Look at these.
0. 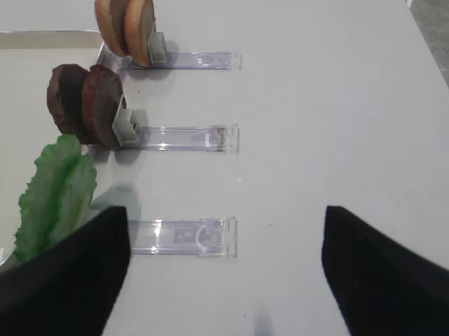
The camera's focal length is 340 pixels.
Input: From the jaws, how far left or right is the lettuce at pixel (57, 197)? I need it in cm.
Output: 13 cm to the left
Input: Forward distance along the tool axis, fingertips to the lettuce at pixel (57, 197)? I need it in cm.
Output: 13 cm
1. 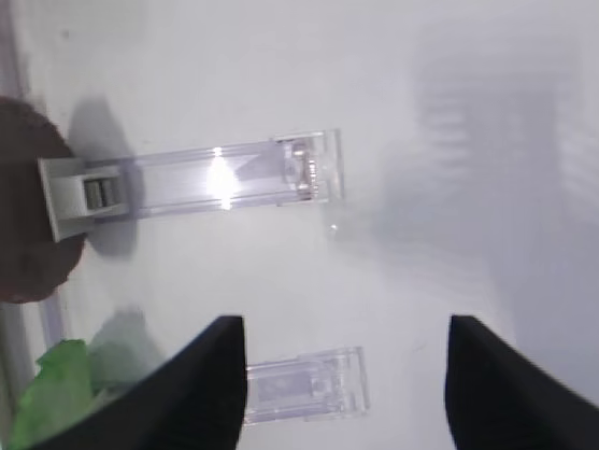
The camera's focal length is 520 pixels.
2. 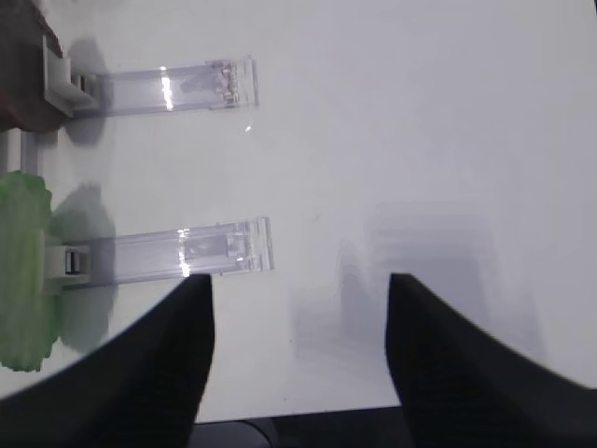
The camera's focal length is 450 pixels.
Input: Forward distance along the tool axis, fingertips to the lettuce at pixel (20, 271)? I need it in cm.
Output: 12 cm
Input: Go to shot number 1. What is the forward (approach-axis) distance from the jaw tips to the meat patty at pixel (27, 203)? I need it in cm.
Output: 12 cm
